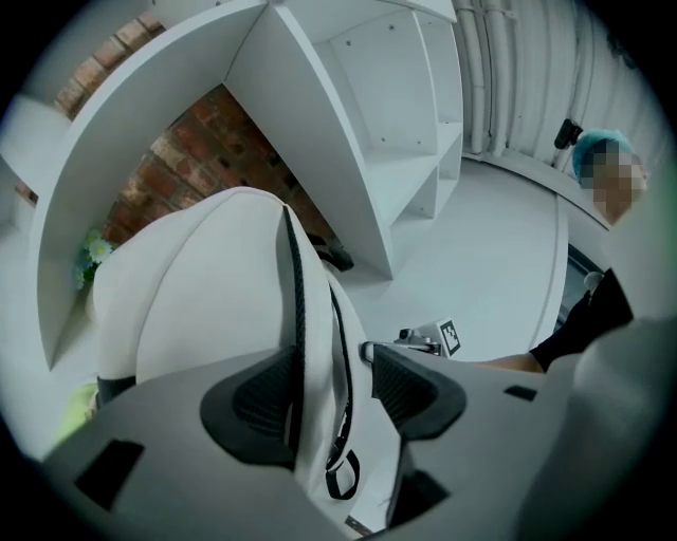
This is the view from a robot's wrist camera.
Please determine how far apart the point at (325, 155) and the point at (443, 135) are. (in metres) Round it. approx. 0.51 m
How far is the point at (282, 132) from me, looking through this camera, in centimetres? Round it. approx. 23 cm
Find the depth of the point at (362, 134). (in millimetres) approx. 436 mm
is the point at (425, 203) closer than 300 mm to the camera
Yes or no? no
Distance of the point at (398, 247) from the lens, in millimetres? approx. 609 mm
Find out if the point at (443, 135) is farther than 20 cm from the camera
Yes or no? yes
